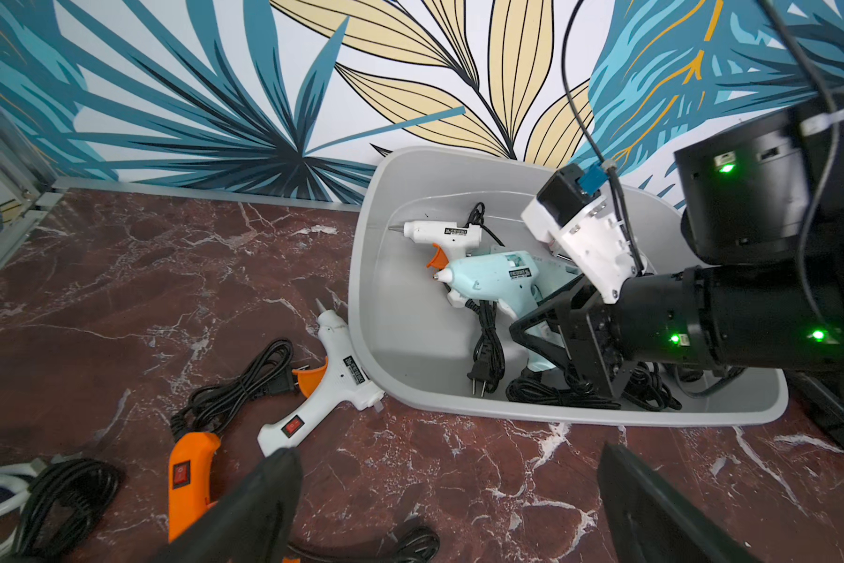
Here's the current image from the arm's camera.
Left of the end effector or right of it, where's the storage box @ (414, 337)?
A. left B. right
A.
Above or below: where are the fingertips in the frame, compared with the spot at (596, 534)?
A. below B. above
B.
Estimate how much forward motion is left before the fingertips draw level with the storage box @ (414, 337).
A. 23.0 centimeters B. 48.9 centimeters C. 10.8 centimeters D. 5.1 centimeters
A.
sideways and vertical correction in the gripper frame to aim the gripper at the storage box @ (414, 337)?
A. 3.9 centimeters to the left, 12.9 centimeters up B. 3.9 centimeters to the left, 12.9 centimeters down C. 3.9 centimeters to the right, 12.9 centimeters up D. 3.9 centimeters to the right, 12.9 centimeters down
B.
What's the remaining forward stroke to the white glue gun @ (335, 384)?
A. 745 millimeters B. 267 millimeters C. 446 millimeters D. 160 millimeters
D.
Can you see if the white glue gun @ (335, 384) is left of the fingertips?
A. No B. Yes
B.
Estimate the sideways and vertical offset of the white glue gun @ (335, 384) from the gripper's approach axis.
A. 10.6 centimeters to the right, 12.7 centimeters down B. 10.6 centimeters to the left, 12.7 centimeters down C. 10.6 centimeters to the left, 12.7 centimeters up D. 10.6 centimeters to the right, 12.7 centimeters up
B.
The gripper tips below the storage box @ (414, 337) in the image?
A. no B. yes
B.
